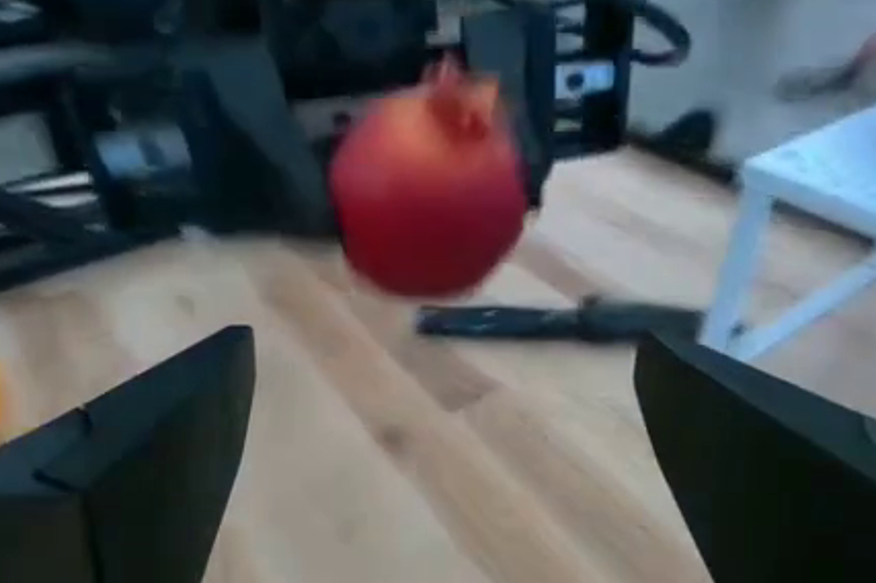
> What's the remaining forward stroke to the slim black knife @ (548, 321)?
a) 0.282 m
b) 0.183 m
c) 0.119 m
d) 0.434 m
a)
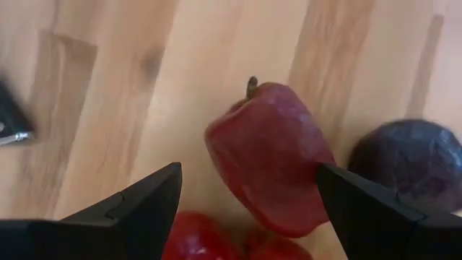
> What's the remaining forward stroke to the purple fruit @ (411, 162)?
0.012 m
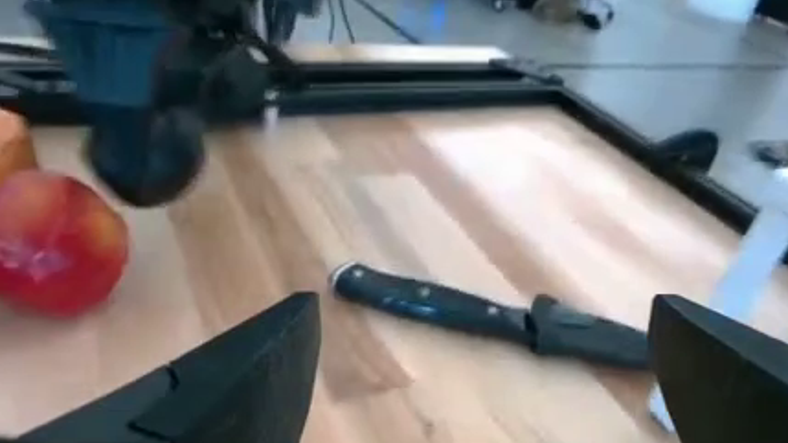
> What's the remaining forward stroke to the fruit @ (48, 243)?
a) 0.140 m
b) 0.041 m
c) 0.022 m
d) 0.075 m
a)
